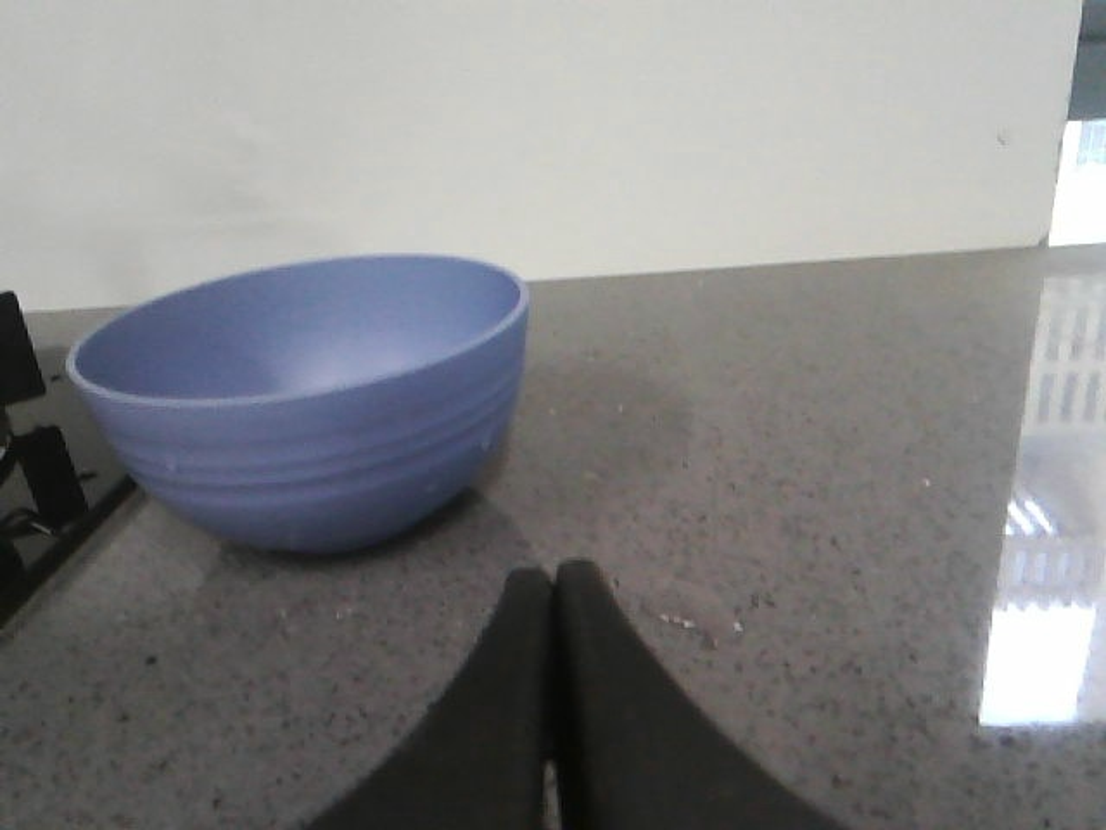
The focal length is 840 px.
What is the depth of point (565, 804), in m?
0.09
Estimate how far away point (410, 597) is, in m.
0.26
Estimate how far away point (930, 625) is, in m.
0.23
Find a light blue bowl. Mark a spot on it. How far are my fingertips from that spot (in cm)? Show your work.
Where the fingertips would meet: at (564, 626), depth ≈ 11.7 cm
Light blue bowl: at (308, 405), depth ≈ 22.3 cm
Ahead = object depth - fingertip depth = 22.3 - 11.7 = 10.6 cm
Right of the fingertips ≈ -6.7 cm
Down from the fingertips ≈ -3.0 cm
Straight-line distance = √(ahead² + right² + down²) = √(10.6² + (-6.7)² + (-3.0)²) = 12.9 cm
